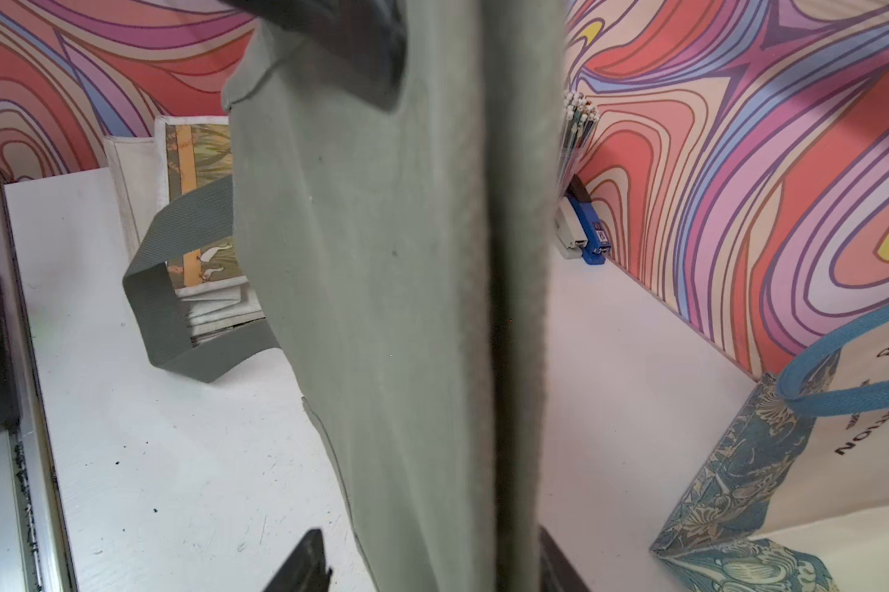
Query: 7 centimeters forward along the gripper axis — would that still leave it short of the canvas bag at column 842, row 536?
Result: yes
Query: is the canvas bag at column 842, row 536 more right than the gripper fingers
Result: yes
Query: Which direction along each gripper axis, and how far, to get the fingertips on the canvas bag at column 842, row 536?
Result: right 26.3 centimeters, down 14.3 centimeters, forward 11.3 centimeters
